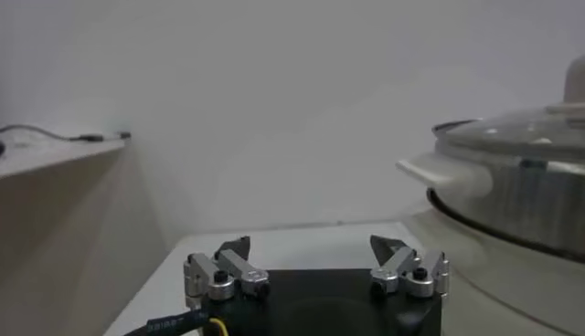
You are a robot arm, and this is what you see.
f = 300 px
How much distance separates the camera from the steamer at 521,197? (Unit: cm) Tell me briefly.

Measured from the camera, the steamer at 521,197 is 20.2 cm away.

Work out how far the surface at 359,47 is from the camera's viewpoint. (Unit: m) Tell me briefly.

In this image, the depth of the surface at 359,47 is roughly 0.553 m.

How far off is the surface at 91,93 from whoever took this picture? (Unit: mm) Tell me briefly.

The surface at 91,93 sits 572 mm from the camera.

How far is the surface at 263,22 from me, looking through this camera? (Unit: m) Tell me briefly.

In camera coordinates, the surface at 263,22 has a depth of 0.545 m.

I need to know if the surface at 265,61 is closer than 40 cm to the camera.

nope

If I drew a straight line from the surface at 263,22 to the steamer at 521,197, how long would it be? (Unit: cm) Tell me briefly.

The straight-line distance between the surface at 263,22 and the steamer at 521,197 is 49.5 cm.

